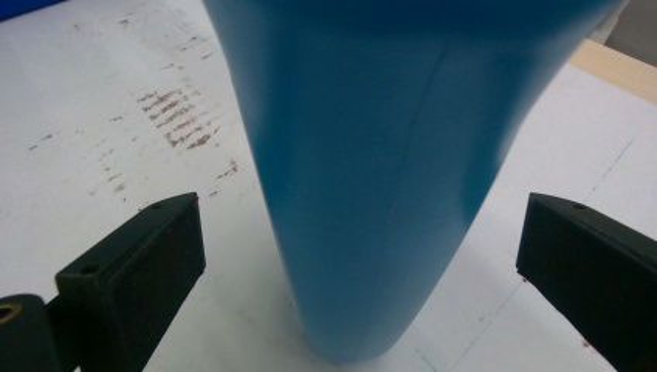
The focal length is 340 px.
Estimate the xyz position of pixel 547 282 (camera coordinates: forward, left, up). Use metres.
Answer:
(0.084, -0.055, -0.025)

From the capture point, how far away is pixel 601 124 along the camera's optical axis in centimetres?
23.2

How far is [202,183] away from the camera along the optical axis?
0.665 feet

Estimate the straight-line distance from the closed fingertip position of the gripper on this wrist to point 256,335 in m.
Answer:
0.086

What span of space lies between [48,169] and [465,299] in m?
0.255

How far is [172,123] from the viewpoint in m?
0.232

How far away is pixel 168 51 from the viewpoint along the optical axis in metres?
0.280

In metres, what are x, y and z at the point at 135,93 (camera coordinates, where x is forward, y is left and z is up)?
(0.250, 0.144, 0.069)

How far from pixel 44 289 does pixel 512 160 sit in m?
0.271

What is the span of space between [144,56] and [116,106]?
61mm

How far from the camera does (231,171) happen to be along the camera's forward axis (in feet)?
0.683

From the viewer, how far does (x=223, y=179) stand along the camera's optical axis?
205 mm

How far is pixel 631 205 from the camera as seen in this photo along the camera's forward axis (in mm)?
194

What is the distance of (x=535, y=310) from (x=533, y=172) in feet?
0.287

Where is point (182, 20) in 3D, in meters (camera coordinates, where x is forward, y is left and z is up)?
(0.308, 0.135, 0.152)

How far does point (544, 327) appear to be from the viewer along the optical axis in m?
0.156

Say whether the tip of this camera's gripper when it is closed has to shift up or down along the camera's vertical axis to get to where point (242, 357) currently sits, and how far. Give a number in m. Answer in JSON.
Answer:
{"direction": "down", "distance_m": 0.070}

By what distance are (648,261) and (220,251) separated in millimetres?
165

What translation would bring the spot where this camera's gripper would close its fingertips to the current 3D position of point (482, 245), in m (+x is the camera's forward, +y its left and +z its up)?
(0.067, -0.074, -0.026)

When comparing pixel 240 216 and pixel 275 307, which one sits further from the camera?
pixel 240 216

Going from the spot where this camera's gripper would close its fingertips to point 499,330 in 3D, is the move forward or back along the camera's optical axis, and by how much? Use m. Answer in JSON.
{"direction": "forward", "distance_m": 0.042}

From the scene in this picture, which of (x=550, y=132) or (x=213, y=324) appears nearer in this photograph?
(x=213, y=324)

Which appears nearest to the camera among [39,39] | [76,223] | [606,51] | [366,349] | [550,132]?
[366,349]

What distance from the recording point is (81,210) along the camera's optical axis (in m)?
0.192

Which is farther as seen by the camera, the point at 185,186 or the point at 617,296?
the point at 185,186

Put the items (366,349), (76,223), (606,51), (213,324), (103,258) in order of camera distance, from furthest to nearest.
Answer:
(606,51) → (76,223) → (213,324) → (366,349) → (103,258)

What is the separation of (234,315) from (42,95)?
0.759ft
